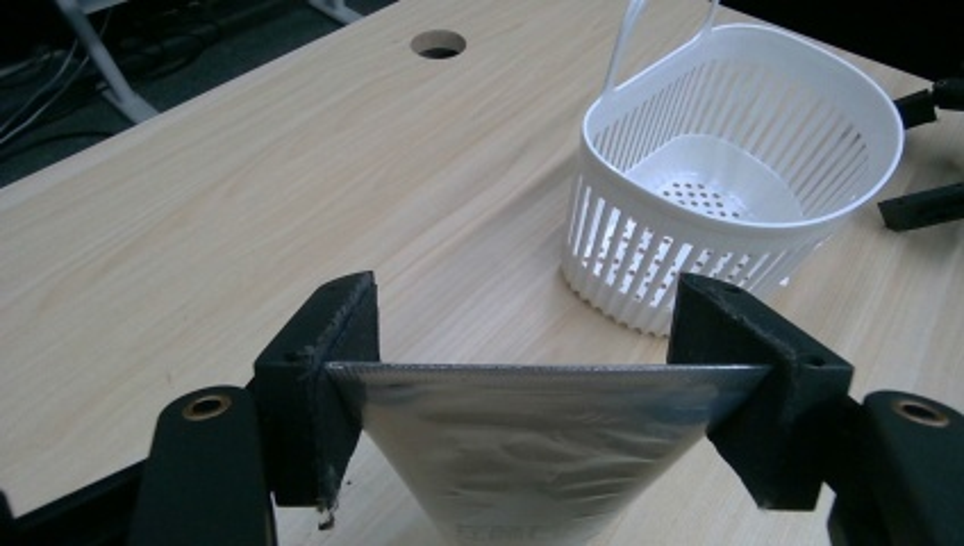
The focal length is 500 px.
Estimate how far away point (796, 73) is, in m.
0.267
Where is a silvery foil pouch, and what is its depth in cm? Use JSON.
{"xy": [524, 449], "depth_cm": 7.4}
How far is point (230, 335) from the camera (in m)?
0.262
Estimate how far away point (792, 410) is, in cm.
6.6
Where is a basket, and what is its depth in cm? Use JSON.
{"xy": [744, 139], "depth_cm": 30.8}
